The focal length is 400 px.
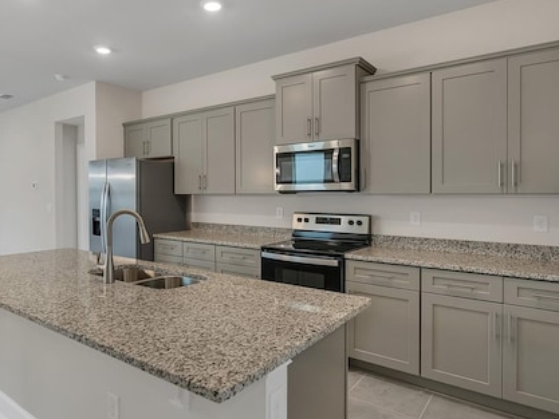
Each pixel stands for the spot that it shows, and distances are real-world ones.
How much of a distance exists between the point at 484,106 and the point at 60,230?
503cm

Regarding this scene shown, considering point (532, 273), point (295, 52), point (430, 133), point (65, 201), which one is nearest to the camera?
point (532, 273)

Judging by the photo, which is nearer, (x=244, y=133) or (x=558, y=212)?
(x=558, y=212)

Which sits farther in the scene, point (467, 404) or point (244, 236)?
point (244, 236)

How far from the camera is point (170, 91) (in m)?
4.77

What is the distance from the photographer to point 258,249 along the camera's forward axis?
3.42 meters

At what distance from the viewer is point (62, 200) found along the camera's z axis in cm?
517

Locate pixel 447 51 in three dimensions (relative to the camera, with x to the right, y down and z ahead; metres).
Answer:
(1.23, -1.19, 3.19)

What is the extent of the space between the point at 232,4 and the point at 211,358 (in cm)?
256

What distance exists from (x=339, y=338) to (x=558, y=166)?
187cm

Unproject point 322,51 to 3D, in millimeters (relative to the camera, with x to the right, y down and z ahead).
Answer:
(369, -1449, 3711)

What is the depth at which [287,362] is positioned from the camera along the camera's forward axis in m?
1.18

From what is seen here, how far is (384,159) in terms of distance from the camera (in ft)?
10.5

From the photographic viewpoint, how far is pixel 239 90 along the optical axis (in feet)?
13.9

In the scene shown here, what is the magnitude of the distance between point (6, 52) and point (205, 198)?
2469 mm

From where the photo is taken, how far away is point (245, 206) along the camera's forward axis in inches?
168

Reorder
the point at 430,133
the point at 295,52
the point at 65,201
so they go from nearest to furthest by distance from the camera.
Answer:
1. the point at 430,133
2. the point at 295,52
3. the point at 65,201

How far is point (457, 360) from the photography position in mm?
2723

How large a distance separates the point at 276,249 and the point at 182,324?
6.48 feet

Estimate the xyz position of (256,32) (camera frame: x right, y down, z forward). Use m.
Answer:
(-0.21, -1.49, 3.32)

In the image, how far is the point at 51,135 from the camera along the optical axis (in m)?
5.05

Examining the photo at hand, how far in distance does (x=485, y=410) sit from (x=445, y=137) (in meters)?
1.76

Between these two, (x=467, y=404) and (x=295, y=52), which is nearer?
(x=467, y=404)
